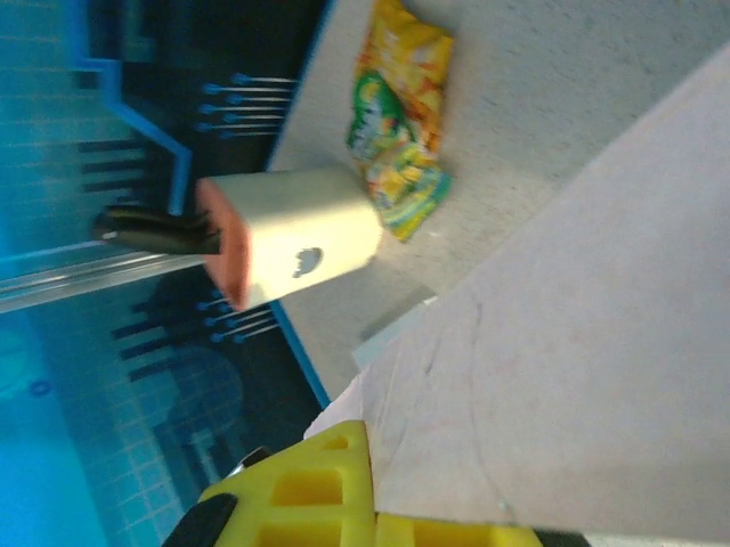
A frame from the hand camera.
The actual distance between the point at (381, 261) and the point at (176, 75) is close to 14.3 in.
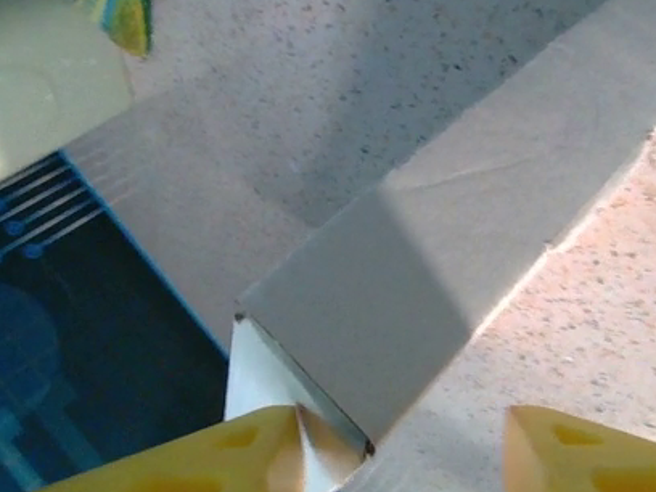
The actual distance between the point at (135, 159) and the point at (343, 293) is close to 20.4 in.
